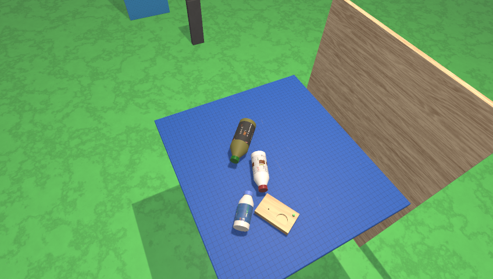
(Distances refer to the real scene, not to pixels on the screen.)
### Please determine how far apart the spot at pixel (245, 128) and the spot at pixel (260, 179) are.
approximately 7.9 inches

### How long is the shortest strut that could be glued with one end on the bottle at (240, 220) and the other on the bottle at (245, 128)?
approximately 4.2 inches

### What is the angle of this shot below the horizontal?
approximately 54°

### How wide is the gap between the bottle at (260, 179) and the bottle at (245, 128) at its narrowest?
approximately 0.7 inches

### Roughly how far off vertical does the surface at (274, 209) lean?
approximately 90°

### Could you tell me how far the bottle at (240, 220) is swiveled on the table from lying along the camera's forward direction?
approximately 8°

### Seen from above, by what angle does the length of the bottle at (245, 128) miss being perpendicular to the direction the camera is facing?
approximately 74°

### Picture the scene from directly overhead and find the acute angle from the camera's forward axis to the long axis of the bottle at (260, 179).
approximately 8°

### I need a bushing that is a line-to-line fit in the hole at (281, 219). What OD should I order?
approximately 1.4 inches

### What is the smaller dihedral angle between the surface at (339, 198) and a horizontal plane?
approximately 0°

